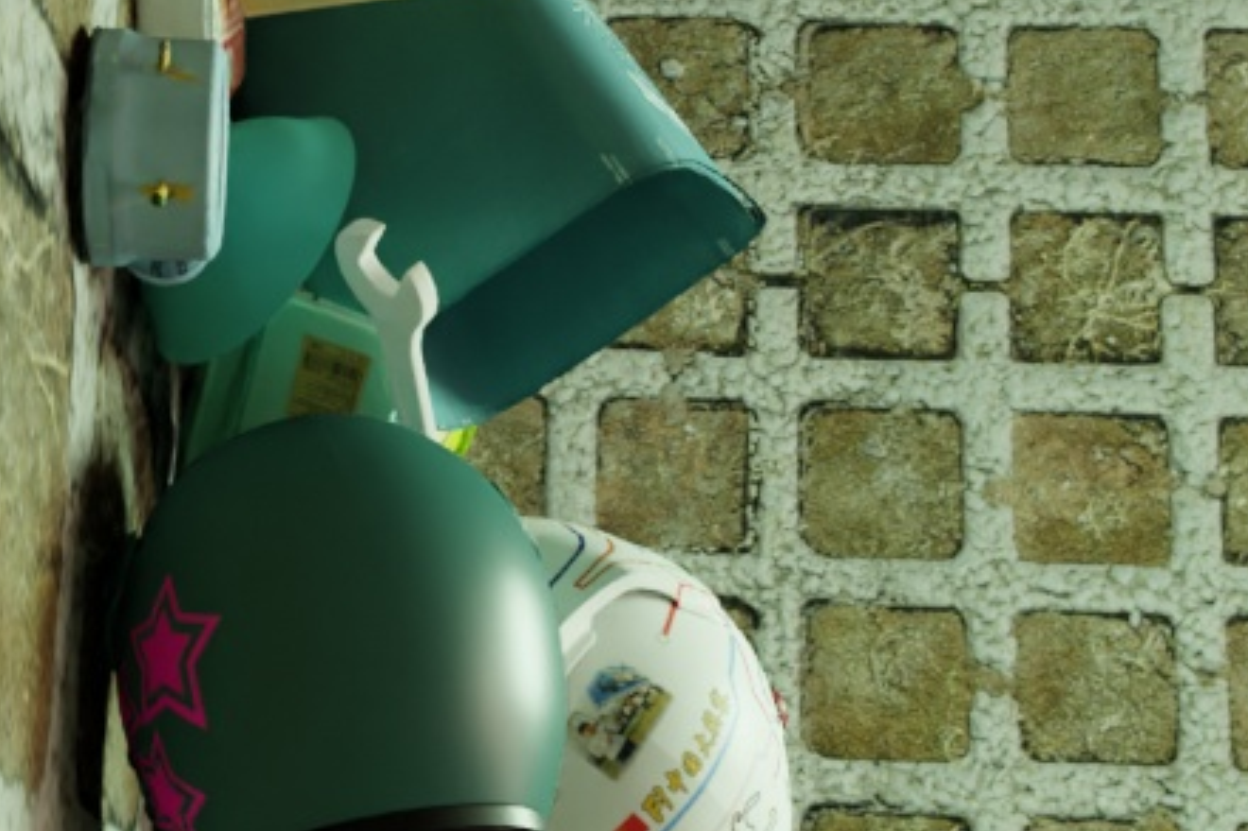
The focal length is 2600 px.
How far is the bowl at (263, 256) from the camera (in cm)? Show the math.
Endpoints: (320, 117), (184, 367)
True span ≈ 11.7 cm
Span in the image = sqrt((320 - 184)^2 + (367 - 117)^2) = 285 px
Distance = focal length * true span / span in the image = 2600 * 11.7 / 285 = 106.7 cm
